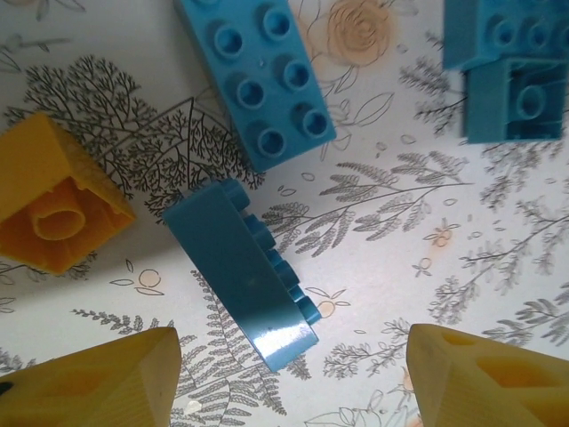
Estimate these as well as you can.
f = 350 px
Identify whichever of the point at (x=308, y=243) and the point at (x=556, y=339) lies farther from the camera. Return JSON. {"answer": "point at (x=556, y=339)"}
Not the pixel distance, the real one: how far is the point at (x=455, y=241) from the point at (x=556, y=339), in centimeters? A rough figure will do. Return JSON. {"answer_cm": 10}
The point at (x=455, y=241): how much farther than the point at (x=156, y=373), in centimeters? A rough figure will do. Return JSON. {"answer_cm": 8}
